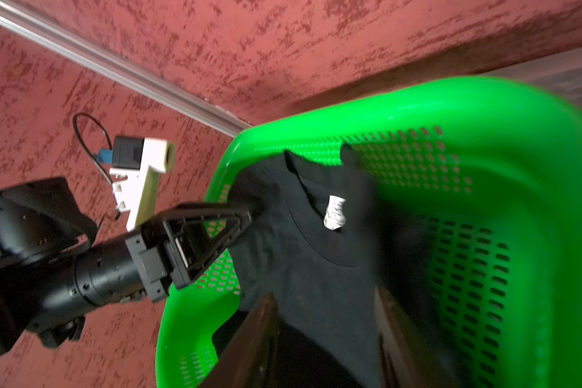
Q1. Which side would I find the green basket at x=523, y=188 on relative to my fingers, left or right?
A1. right

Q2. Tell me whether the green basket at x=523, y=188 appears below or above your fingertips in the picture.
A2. above

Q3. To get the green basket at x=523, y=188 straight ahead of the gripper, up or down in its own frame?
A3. up

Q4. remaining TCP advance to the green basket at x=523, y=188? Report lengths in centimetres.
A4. approximately 4.1 cm

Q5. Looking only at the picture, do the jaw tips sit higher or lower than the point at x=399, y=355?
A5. higher

